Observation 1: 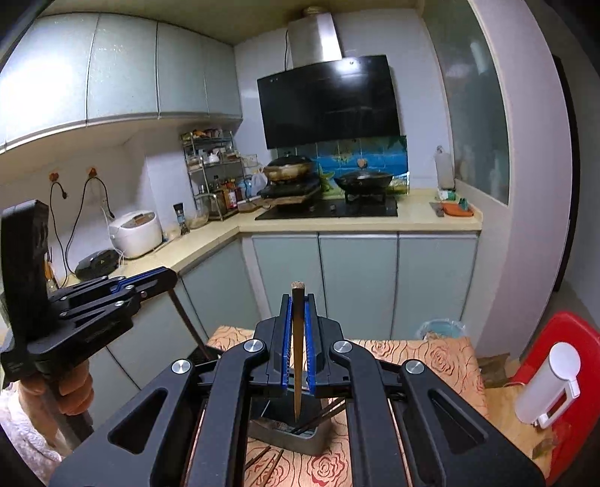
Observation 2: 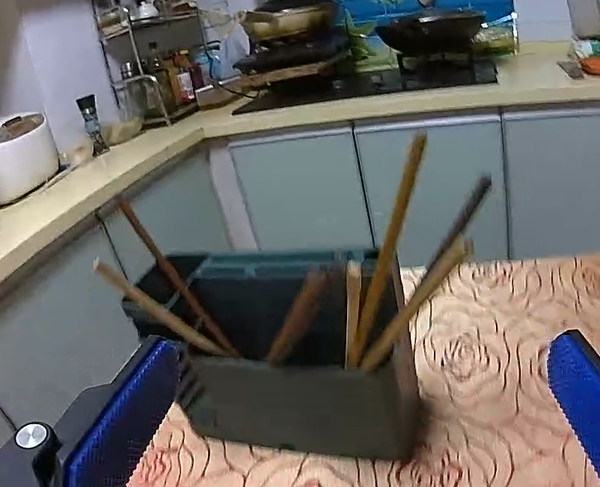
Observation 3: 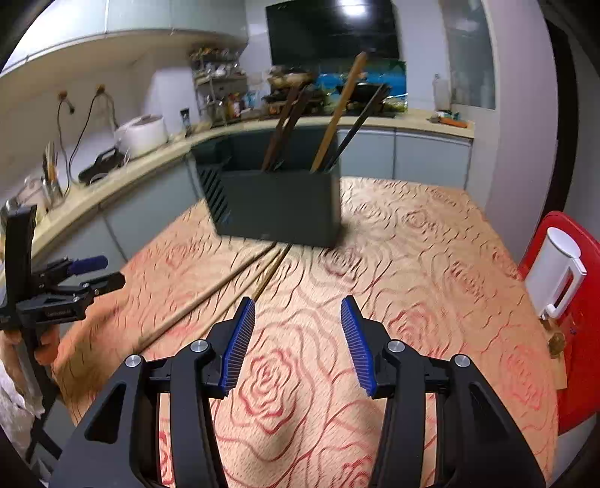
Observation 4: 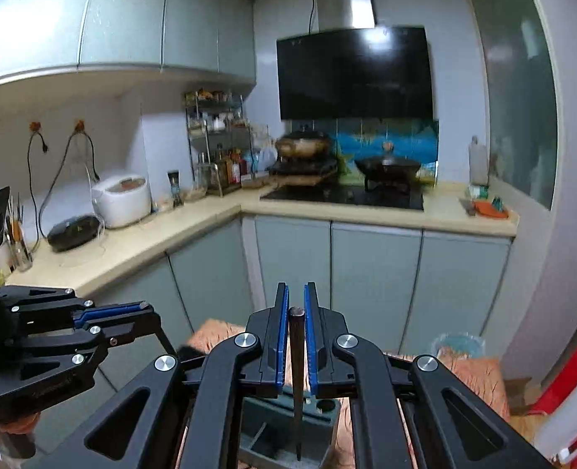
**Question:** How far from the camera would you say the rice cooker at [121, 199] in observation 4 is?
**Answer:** Roughly 35.4in from the viewpoint.

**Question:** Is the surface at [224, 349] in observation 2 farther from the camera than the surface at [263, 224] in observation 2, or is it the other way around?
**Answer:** The surface at [263, 224] in observation 2, I'd say.

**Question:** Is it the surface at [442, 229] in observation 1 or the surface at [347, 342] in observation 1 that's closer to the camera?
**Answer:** The surface at [347, 342] in observation 1, I think.

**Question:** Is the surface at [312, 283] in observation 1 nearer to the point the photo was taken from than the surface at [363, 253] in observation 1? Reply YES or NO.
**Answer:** NO

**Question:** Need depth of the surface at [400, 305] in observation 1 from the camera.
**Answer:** About 41.1in.

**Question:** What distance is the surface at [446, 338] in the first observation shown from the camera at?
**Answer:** 16.5in or so.

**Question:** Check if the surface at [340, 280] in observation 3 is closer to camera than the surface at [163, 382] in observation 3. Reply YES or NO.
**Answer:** NO

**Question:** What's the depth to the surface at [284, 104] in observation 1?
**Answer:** Looks like 49.2in.

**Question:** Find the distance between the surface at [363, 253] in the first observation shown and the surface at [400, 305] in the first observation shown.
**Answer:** Estimated: 13.6in.

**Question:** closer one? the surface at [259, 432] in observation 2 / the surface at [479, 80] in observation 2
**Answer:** The nearer one is the surface at [259, 432] in observation 2.

